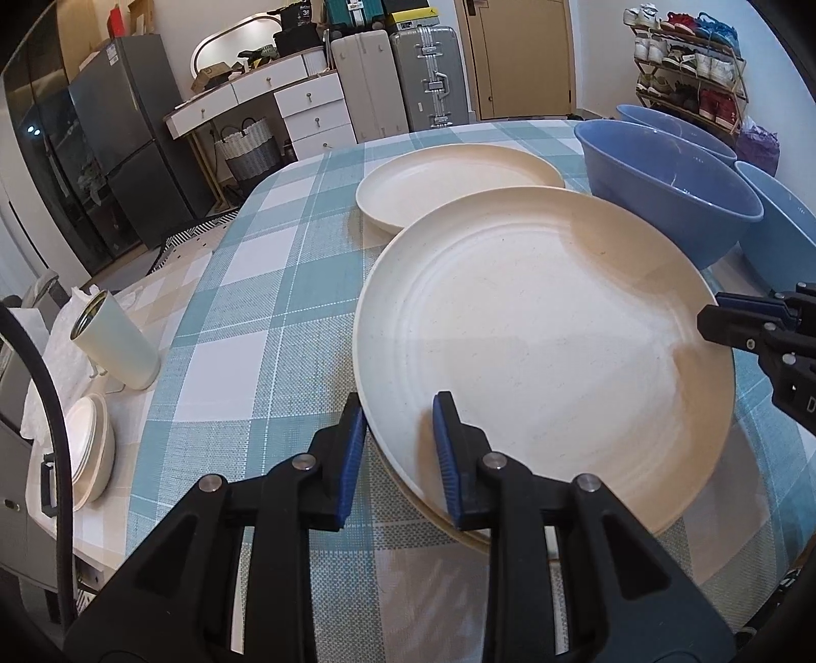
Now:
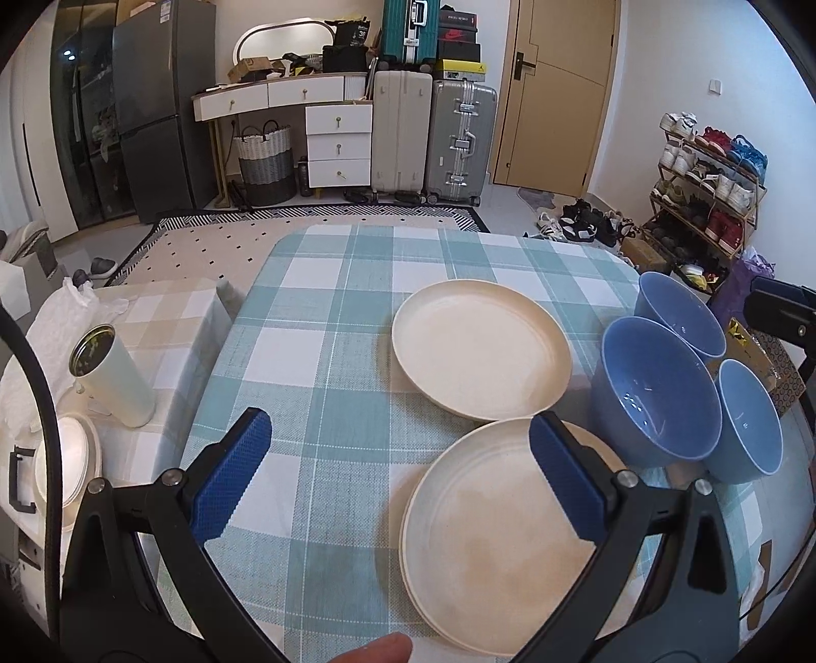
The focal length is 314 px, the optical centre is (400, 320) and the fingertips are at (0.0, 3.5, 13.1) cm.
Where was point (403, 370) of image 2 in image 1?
[371, 221]
